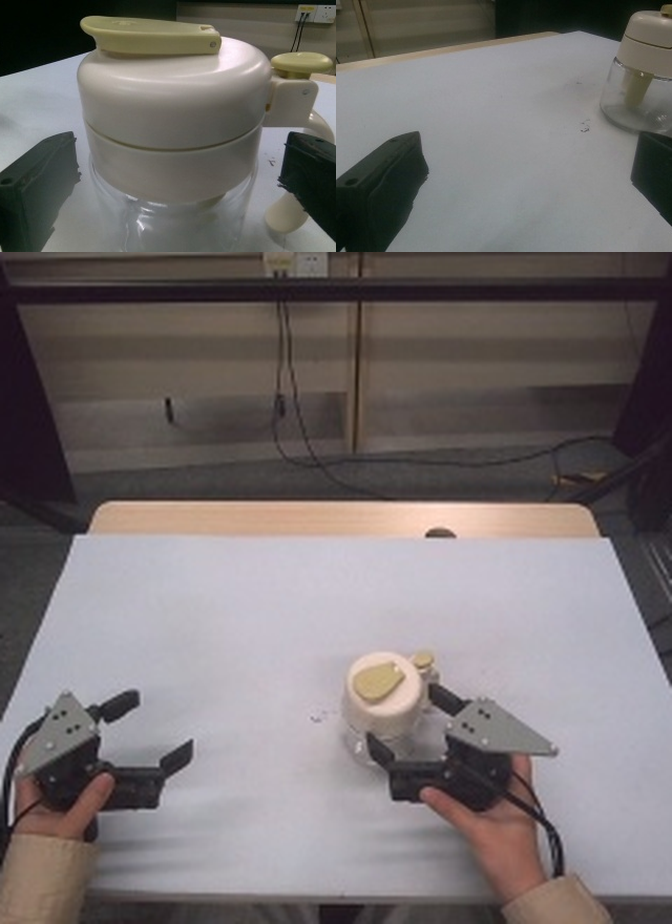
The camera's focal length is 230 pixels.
Question: what depth is the jar at column 172, row 130 at
Answer: I'd say 71 mm.

Question: Distance of the spot at pixel column 127, row 106 relative to the jar at column 172, row 130?
Answer: Estimated: 16 mm.

Question: How far is the spot at pixel column 219, row 239 from where the picture was taken?
Answer: Approximately 146 mm.

Question: Is distance camera to the spot at pixel column 127, row 106 smaller than 200 mm? Reply YES or NO.
Answer: YES

Question: Find the distance between the spot at pixel column 23, row 167 and the camera.
Answer: 56 mm or so.

Question: Is the spot at pixel column 195, row 64 further away from the camera than the spot at pixel column 302, row 242? Reply YES or NO.
Answer: NO

Question: Depth to the spot at pixel column 269, row 24, please.
Answer: Roughly 1275 mm.

